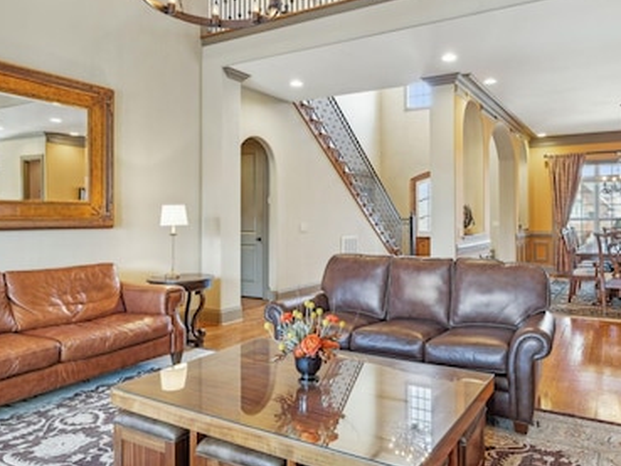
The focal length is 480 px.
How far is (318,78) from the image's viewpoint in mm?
5935

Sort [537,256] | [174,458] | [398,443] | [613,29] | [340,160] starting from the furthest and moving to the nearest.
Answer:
[537,256]
[340,160]
[613,29]
[174,458]
[398,443]

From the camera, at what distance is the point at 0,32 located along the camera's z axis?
13.6 ft

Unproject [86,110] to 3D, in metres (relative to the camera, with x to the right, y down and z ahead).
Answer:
(-2.04, -1.16, 4.67)

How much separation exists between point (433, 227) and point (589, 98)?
3363mm

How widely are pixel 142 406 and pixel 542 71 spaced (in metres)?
5.39

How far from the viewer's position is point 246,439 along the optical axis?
1.88 metres

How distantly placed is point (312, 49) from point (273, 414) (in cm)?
391

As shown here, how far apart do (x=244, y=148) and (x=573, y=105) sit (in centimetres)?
515

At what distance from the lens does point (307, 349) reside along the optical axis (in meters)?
2.21

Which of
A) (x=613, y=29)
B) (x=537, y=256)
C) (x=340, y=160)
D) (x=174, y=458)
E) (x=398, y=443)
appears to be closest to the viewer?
(x=398, y=443)

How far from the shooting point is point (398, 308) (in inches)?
148

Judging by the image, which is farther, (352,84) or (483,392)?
(352,84)

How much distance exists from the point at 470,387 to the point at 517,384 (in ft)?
2.32

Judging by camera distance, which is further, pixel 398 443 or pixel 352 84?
pixel 352 84

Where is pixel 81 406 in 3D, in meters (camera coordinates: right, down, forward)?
(-1.51, 1.16, 3.49)

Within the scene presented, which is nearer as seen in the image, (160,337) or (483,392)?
(483,392)

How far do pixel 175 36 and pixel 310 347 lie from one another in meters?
4.51

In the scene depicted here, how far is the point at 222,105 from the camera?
18.7ft

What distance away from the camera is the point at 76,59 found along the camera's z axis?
461 centimetres

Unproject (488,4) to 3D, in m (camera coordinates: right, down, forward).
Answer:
(1.51, -1.93, 3.77)

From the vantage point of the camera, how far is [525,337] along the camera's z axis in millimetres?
2688

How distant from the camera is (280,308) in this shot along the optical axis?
11.8 ft
